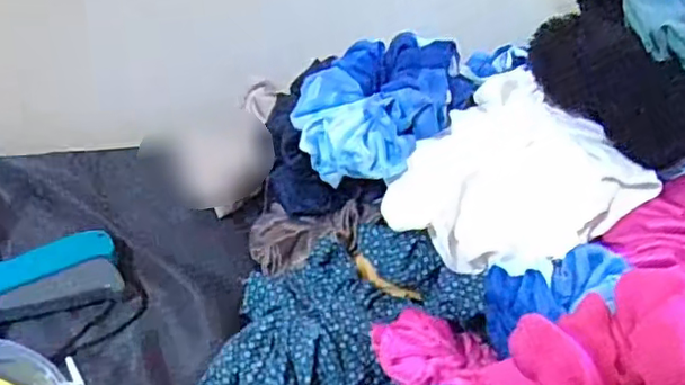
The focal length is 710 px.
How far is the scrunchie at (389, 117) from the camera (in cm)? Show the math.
Opposite edges: (301, 150), (456, 45)
True span ~ 12.1 cm
Span in pixels = sqrt((456 - 301)**2 + (150 - 45)**2) = 187 px
Depth = focal length * true span / span in pixels = 710 * 12.1 / 187 = 45.9 cm
